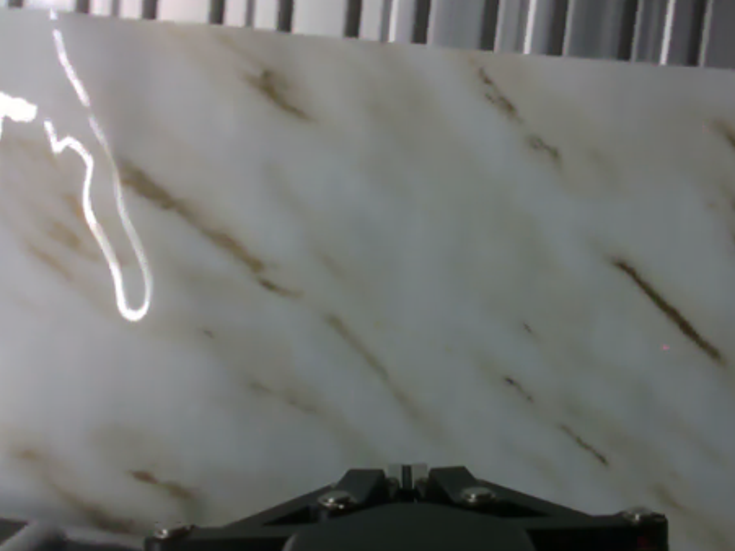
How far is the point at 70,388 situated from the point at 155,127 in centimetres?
17.6

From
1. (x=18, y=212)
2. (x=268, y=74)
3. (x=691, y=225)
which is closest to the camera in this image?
(x=691, y=225)

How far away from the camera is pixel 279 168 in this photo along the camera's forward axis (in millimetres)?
461

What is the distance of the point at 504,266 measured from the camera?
444 mm

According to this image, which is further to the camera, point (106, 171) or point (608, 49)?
point (106, 171)

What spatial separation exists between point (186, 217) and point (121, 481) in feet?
0.578

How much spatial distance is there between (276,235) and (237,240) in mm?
25

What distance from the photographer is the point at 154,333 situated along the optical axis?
0.481 m

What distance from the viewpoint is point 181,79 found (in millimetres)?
466

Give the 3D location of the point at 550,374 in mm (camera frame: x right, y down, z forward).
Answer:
(112, 60, 444)

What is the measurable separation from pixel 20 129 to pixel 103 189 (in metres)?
0.066

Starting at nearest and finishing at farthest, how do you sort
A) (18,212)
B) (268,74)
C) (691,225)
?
(691,225), (268,74), (18,212)

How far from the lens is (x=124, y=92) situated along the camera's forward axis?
1.551 ft

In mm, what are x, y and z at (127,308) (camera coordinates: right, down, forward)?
(-152, 21, 482)

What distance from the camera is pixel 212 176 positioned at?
0.468 metres

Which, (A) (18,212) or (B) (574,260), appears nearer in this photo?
(B) (574,260)

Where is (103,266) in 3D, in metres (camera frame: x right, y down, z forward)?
(-0.167, -0.006, 0.483)

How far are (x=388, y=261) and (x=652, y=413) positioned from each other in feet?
0.607

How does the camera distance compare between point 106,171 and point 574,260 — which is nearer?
point 574,260

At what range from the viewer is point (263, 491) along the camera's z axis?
0.476m

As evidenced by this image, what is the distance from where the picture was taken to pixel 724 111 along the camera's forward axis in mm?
418

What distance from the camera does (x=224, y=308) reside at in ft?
1.551

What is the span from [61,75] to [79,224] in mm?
93
